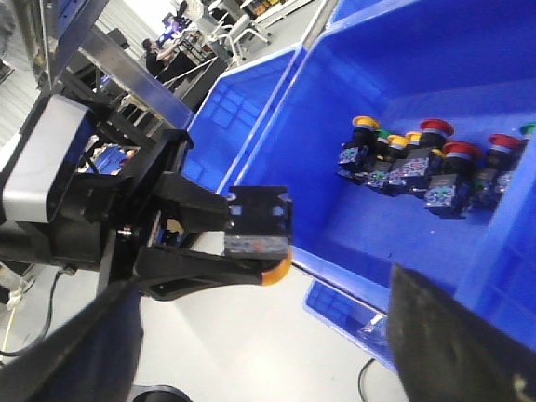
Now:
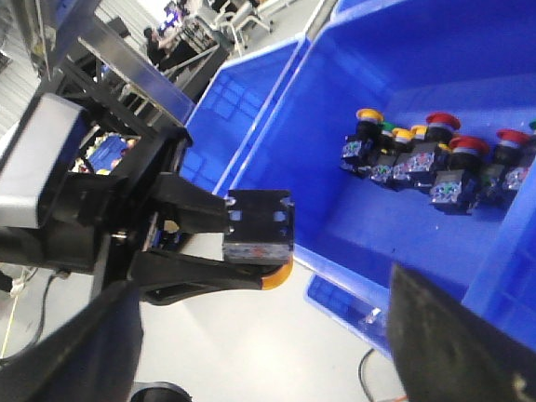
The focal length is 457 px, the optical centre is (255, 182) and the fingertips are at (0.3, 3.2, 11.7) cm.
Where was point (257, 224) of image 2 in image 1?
[256, 218]
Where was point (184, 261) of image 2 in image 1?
[187, 255]
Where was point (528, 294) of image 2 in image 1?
[517, 289]
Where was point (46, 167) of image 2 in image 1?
[55, 165]
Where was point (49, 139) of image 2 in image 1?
[57, 137]
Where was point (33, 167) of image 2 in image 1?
[42, 164]
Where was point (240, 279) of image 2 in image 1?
[241, 274]
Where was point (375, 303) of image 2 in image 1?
[374, 303]
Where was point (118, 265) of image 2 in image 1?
[124, 260]
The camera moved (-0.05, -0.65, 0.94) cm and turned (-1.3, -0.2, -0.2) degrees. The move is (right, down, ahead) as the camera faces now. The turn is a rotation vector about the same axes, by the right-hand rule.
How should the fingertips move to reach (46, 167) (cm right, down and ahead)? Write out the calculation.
Same point in image 1: (55, 165)
Lens distortion: small, but the point shifts too little to triangulate reliably
Depth by eye: about 24.7 cm
Right of the camera: about -11.1 cm
Down from the camera: about -0.8 cm
From the fingertips = (right, down, depth) - fingertips = (-11.1, -0.8, 24.7) - (0.3, 3.2, 11.7) = (-11.4, -4.0, 13.0) cm
Is that point where the fingertips would close? no
